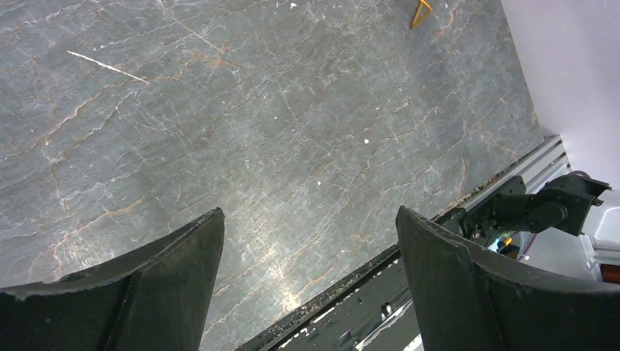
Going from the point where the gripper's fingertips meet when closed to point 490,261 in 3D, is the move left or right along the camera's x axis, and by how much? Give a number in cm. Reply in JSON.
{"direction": "right", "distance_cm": 5.0}

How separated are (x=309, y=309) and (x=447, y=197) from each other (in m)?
0.290

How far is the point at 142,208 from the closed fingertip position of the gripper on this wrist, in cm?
22.7

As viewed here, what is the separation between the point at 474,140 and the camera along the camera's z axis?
1.846 feet

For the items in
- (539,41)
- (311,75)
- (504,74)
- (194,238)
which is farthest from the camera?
(539,41)

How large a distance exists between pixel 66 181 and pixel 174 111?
115 mm

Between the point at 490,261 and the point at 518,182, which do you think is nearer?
the point at 490,261

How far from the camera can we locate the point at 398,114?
1.571 ft

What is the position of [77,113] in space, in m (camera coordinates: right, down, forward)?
(-0.218, -0.058, 0.287)

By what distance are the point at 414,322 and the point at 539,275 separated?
1.398 ft

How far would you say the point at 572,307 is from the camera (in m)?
0.050

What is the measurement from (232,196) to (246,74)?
143 mm

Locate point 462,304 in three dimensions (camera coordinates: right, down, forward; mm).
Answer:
(40, 35, 86)

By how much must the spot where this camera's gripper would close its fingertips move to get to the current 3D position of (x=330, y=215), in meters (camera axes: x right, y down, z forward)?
(0.021, 0.031, 0.255)

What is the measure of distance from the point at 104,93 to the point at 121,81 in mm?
20

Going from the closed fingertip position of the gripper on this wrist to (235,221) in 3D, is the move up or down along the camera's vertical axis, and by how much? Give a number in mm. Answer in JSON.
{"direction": "down", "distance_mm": 30}

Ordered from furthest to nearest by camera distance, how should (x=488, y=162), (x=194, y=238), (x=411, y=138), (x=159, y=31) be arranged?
(x=488, y=162) → (x=411, y=138) → (x=159, y=31) → (x=194, y=238)

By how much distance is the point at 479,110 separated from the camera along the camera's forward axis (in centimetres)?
57.7

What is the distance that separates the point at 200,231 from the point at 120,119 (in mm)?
248

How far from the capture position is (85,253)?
280mm

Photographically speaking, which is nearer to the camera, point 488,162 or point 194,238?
point 194,238

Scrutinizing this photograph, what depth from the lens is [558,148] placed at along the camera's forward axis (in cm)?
70.1

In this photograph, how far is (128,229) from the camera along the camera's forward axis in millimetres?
297

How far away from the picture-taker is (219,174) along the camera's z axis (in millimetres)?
343

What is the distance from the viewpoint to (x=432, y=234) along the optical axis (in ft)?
0.357

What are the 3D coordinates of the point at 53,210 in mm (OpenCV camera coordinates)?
(-227, 29, 272)

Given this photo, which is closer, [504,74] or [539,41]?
[504,74]
